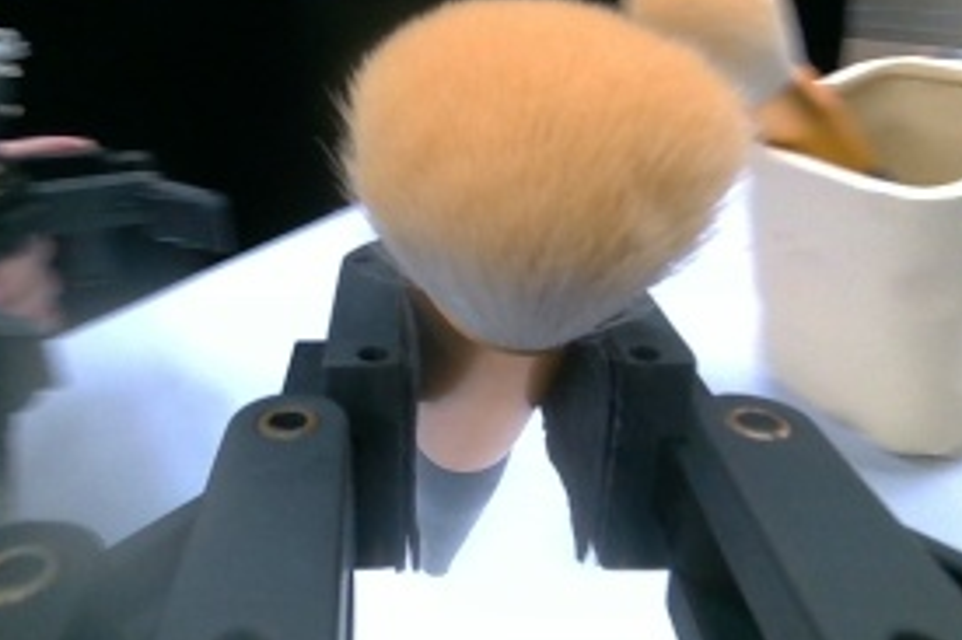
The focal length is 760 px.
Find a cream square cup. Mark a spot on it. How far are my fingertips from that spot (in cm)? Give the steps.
Where the fingertips would meet: at (467, 298), depth ≈ 11.2 cm
Cream square cup: at (928, 257), depth ≈ 21.1 cm
Ahead = object depth − fingertip depth = 21.1 − 11.2 = 9.9 cm
Right of the fingertips ≈ 13.7 cm
Down from the fingertips ≈ -0.6 cm
Straight-line distance = √(ahead² + right² + down²) = √(9.9² + 13.7² + (-0.6)²) = 16.9 cm
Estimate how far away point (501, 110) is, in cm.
6.5
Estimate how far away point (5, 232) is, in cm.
29.8
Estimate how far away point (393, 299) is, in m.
0.088
